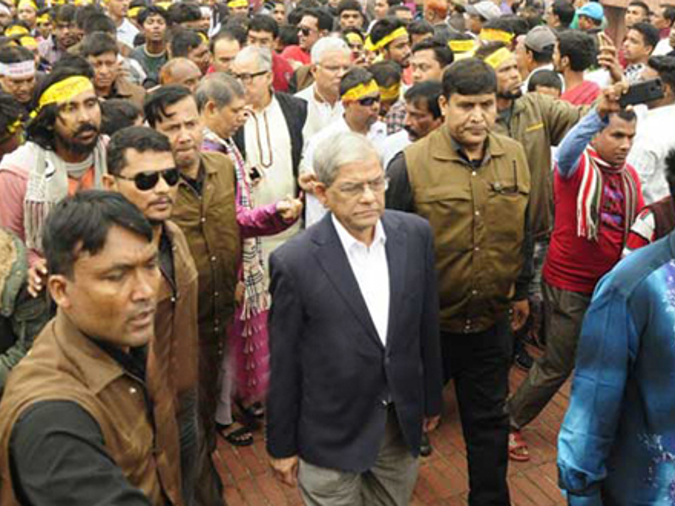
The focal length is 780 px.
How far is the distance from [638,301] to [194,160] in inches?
91.0

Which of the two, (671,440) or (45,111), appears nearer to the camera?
(671,440)

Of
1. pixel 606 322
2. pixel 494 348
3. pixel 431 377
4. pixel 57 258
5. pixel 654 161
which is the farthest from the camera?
pixel 654 161

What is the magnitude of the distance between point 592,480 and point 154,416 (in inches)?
55.6

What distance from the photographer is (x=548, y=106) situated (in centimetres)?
509

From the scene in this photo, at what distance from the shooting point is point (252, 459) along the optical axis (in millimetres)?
4550

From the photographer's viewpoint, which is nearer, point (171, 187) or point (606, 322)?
point (606, 322)

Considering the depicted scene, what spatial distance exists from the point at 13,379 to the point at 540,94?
4240 millimetres

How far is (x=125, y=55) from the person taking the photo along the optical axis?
9.04 metres

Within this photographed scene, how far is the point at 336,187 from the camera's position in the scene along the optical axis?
2922 millimetres

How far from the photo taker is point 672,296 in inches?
95.5

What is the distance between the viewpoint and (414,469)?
10.6 ft

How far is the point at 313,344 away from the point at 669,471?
50.9 inches

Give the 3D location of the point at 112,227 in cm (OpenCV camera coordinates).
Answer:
(-58, -7, 206)

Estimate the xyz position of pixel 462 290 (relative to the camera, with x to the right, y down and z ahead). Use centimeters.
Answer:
(58, 18, 364)

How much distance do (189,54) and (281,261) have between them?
200 inches

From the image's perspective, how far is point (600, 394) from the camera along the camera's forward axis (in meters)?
2.50

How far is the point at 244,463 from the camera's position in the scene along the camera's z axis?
450cm

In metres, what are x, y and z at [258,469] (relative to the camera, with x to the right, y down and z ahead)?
(-0.44, 1.22, 4.44)

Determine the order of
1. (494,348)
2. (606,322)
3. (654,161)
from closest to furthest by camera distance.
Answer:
1. (606,322)
2. (494,348)
3. (654,161)

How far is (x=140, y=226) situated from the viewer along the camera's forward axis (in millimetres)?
2111

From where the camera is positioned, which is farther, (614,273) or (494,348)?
(494,348)

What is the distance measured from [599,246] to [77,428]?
3250 millimetres
